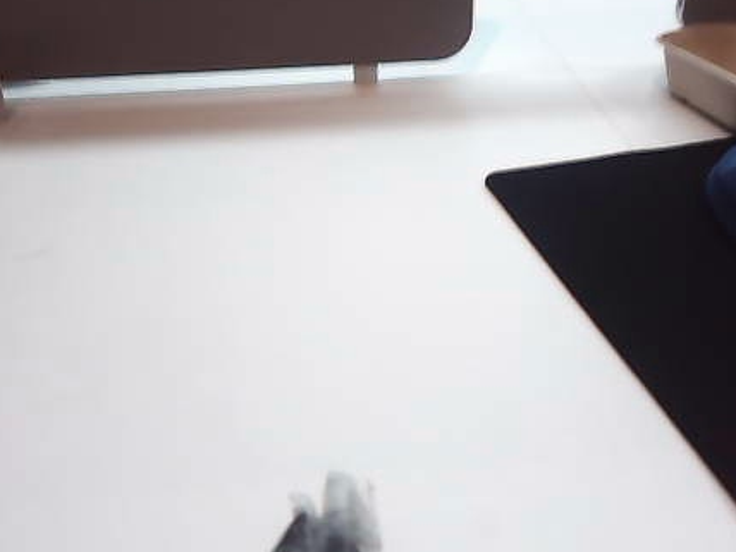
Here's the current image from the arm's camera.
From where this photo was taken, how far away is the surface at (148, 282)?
19.1 inches.
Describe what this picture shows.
A mostly empty white table is seen from above, with a black mat on the right, part of a shallow white box near the upper right corner, a dark panel along the top and a blurry gripper tip at the bottom.
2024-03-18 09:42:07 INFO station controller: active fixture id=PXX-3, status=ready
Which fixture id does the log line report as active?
The active fixture id is PXX-3.
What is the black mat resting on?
The black mat is on a white tabletop.
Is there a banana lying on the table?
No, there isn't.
